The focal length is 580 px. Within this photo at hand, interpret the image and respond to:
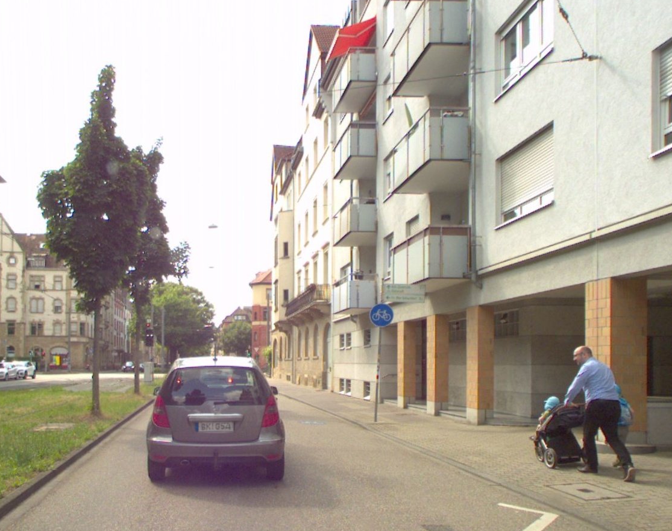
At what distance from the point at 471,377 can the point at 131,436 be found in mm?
8314

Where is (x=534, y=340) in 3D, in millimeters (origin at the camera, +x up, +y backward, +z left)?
(-1847, -15129, -4518)

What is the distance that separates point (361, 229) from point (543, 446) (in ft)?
47.1

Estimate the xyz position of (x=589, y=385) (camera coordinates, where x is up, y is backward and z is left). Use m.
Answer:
(-1.64, -8.62, -3.27)

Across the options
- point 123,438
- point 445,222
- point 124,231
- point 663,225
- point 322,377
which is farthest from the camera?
point 322,377

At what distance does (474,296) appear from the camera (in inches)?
597

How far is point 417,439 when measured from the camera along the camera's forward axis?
12.1 meters

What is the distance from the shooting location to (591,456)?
8500 mm

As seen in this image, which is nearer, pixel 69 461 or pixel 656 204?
pixel 69 461

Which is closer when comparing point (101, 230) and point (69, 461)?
point (69, 461)

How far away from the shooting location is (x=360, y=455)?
9557 millimetres

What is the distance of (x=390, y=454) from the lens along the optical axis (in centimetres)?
1000

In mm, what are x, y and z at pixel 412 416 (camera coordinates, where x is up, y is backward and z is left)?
(-4142, -16532, -1985)

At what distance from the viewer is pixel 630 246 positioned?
10.2m

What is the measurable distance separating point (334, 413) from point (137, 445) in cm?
881

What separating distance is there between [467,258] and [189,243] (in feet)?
38.8

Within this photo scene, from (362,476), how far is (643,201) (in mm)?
5843

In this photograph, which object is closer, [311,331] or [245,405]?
[245,405]

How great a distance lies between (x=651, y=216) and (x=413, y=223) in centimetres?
1039

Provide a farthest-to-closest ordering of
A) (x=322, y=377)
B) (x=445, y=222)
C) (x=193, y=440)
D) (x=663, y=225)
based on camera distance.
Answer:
1. (x=322, y=377)
2. (x=445, y=222)
3. (x=663, y=225)
4. (x=193, y=440)

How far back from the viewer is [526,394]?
49.7 ft

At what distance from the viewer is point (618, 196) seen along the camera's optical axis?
34.7 feet

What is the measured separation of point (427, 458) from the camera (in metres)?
9.67
